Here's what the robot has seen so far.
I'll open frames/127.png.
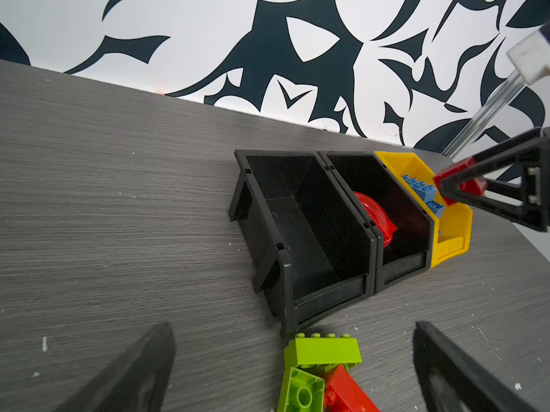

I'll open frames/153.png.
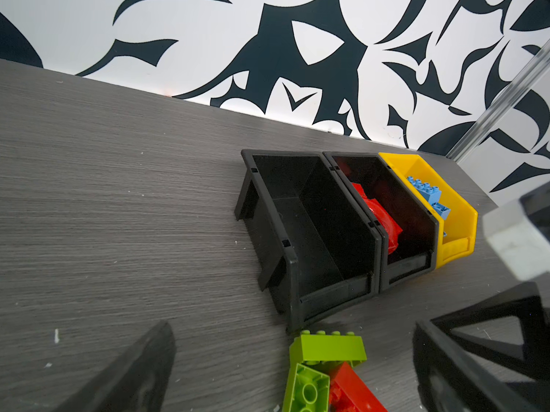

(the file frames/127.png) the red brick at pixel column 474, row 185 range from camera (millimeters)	218
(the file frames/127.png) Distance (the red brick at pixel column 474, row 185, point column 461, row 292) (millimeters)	235
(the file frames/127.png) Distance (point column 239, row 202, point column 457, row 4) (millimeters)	616
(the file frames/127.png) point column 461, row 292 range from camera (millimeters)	371
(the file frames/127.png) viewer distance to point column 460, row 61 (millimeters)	577
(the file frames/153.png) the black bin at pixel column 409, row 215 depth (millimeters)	351
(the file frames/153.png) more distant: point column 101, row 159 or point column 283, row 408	point column 101, row 159
